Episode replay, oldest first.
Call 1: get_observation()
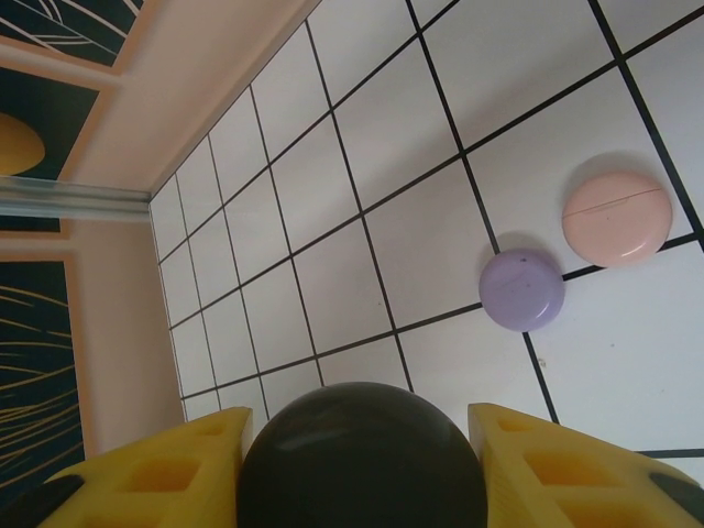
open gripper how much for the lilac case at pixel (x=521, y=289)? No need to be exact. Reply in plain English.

I'd put it at 48 mm.

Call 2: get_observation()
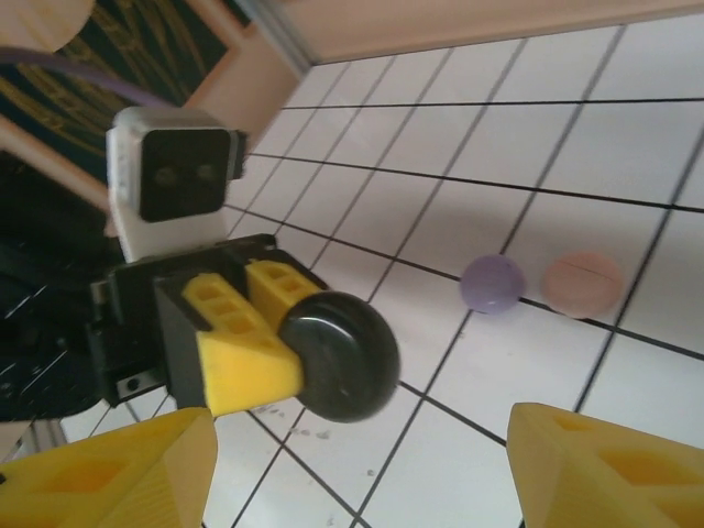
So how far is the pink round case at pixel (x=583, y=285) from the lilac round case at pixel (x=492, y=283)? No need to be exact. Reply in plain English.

63 mm or so.

